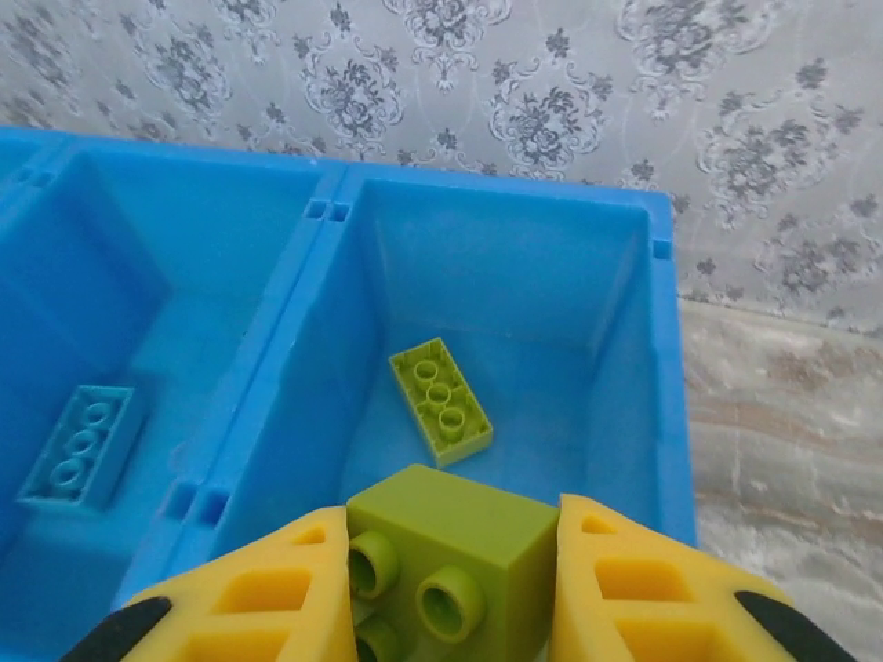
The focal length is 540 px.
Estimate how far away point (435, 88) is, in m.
0.30
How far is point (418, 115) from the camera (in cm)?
31.8
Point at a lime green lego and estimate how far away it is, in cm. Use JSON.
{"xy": [451, 552], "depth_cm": 7.4}
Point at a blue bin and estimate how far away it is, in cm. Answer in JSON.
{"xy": [243, 288], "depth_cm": 33.9}
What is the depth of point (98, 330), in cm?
30.2
